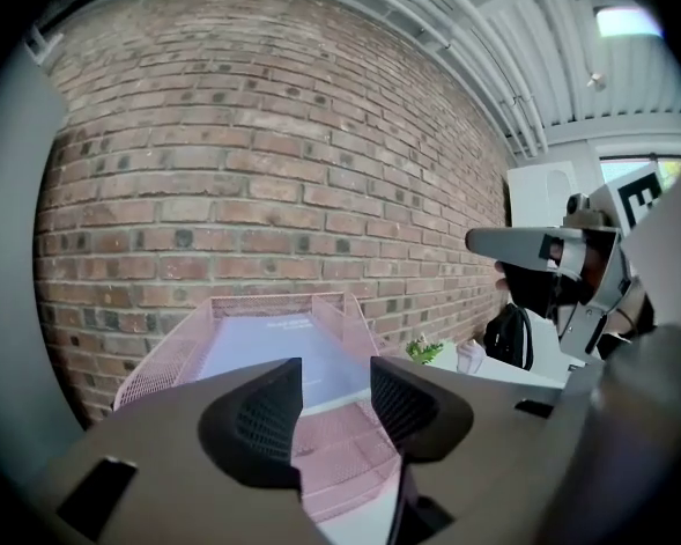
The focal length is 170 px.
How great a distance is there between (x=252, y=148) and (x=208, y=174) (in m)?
0.112

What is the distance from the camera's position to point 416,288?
0.589 m

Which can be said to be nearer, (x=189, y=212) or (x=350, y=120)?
(x=189, y=212)

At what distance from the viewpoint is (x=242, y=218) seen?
1.089 feet

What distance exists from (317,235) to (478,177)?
106.3 centimetres

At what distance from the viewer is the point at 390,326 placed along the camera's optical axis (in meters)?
0.546

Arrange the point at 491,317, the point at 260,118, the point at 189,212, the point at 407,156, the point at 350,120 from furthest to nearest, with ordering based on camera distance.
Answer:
the point at 491,317
the point at 407,156
the point at 350,120
the point at 260,118
the point at 189,212

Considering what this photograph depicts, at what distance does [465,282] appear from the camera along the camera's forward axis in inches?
30.14

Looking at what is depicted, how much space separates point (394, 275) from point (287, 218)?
35.7 cm

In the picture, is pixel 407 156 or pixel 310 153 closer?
pixel 310 153

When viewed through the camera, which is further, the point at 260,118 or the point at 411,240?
the point at 411,240

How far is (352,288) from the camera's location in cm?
46.8

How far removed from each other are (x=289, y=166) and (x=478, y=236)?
1.307 feet

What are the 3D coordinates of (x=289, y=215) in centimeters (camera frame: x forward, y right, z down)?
(37.7, -11.5, -12.8)

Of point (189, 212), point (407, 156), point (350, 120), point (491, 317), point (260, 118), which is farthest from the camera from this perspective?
point (491, 317)

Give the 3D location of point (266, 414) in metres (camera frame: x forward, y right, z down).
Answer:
(0.062, -0.033, 0.064)

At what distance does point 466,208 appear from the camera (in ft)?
2.388

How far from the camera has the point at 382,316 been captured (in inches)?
20.69

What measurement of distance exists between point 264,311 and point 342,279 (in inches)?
8.17

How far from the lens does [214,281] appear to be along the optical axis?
31.9 centimetres

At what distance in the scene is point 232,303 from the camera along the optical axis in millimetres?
335

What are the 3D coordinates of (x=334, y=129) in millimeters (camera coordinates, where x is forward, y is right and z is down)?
(398, -17, -393)

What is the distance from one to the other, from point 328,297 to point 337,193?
265mm
